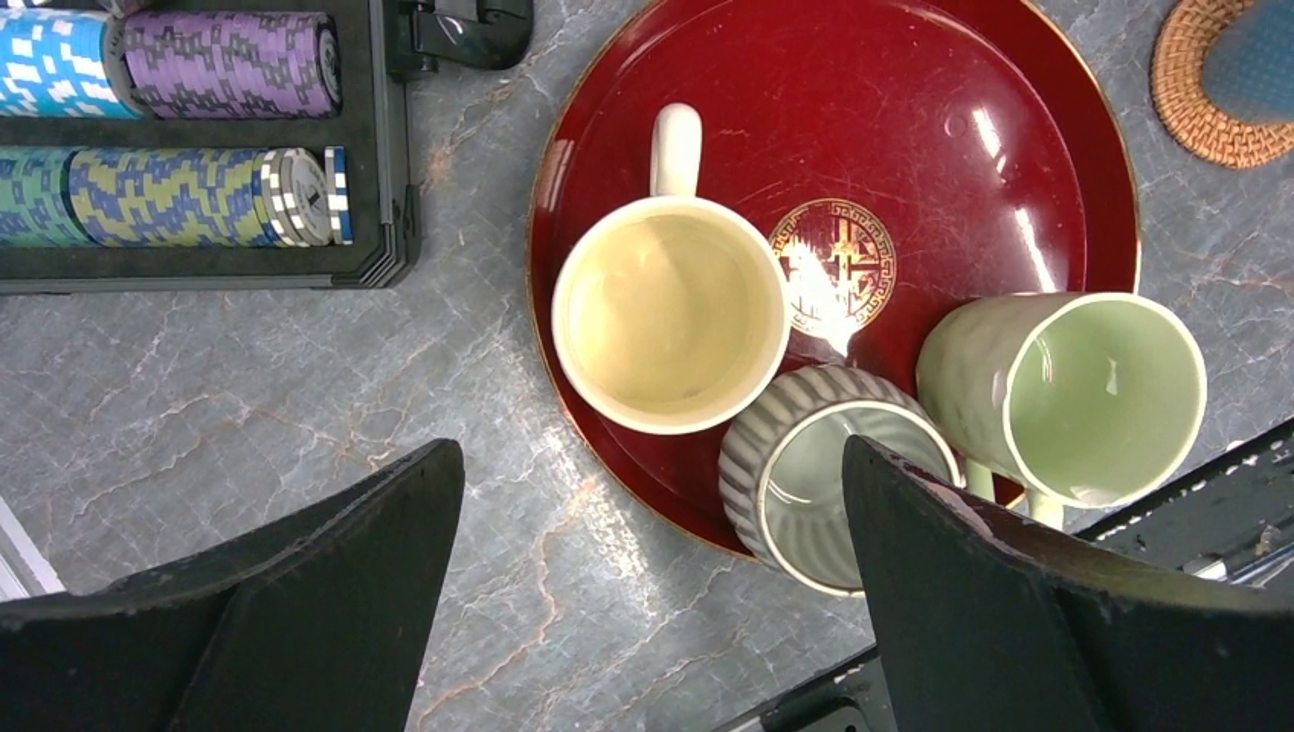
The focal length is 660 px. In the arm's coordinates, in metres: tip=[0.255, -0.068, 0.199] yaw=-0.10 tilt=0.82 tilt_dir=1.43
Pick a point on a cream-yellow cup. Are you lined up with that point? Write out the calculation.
Cream-yellow cup: pixel (670, 313)
Where the gripper would land if it went straight down: (634, 381)
Error right in the image: about 0.018 m
Error up in the image: about 0.034 m
Image right, in the arm's axes = (cos(yaw), sin(yaw)) = (cos(-0.10), sin(-0.10)) = (0.995, -0.100)
Image up, in the arm's axes = (-sin(yaw), cos(yaw)) = (0.100, 0.995)
Move = error right * image right + error up * image up = 0.018 * (0.995, -0.100) + 0.034 * (0.100, 0.995) = (0.021, 0.032) m
New position = tip + move = (0.255, -0.068) + (0.021, 0.032) = (0.276, -0.036) m
Length of the move = sqrt(0.021^2 + 0.032^2) = 0.038 m
Lined up (within 0.02 m)? 0.038 >= 0.02, so no
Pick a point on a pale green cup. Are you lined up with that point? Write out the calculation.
Pale green cup: pixel (1067, 389)
Where the gripper would land if it went straight down: (634, 381)
Error right in the image: about 0.215 m
Error up in the image: about -0.005 m
Image right, in the arm's axes = (cos(yaw), sin(yaw)) = (cos(-0.10), sin(-0.10)) = (0.995, -0.100)
Image up, in the arm's axes = (-sin(yaw), cos(yaw)) = (0.100, 0.995)
Move = error right * image right + error up * image up = 0.215 * (0.995, -0.100) + (-0.005) * (0.100, 0.995) = (0.213, -0.026) m
New position = tip + move = (0.255, -0.068) + (0.213, -0.026) = (0.468, -0.094) m
Length of the move = sqrt(0.213^2 + (-0.026)^2) = 0.215 m
Lined up (within 0.02 m)? 0.215 >= 0.02, so no
